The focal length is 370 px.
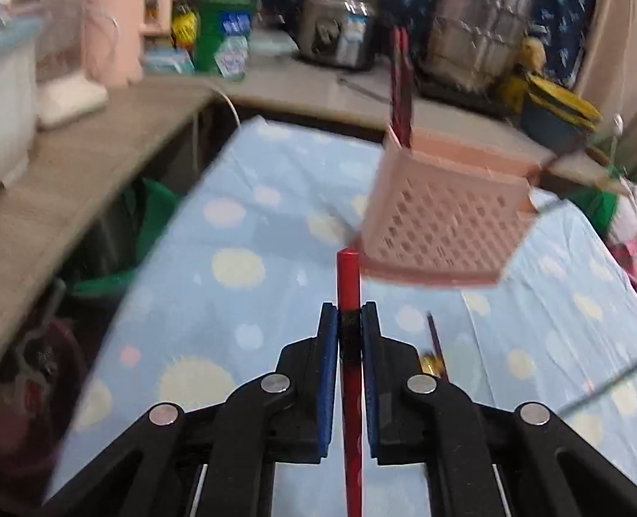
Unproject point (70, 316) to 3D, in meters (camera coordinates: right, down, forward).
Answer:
(-0.440, 0.114, 0.535)

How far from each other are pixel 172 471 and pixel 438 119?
832 millimetres

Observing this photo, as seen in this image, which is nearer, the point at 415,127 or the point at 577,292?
the point at 577,292

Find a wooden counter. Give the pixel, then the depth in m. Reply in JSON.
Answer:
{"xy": [69, 189], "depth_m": 0.330}

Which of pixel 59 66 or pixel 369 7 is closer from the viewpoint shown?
pixel 59 66

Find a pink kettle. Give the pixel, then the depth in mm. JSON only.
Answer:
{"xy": [122, 16], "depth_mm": 473}

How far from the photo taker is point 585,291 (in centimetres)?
42.0

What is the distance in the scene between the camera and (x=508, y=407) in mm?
283

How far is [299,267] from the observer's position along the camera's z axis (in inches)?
14.53

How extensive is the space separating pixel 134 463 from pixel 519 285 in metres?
0.453

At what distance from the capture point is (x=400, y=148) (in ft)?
0.937

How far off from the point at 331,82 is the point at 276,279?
2.082 feet

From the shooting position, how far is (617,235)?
0.827 meters

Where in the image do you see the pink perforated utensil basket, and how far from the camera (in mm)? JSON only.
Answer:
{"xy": [446, 218], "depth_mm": 326}

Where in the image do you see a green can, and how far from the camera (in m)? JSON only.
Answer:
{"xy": [223, 34], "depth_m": 0.620}

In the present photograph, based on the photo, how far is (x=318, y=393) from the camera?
7.8cm

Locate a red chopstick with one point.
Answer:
[349,284]

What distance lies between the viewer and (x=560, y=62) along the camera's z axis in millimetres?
900

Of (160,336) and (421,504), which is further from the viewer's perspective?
(160,336)

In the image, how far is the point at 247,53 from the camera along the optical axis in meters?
0.698

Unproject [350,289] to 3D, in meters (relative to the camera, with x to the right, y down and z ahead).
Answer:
(0.010, 0.009, 0.109)

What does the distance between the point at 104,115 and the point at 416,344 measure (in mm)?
536
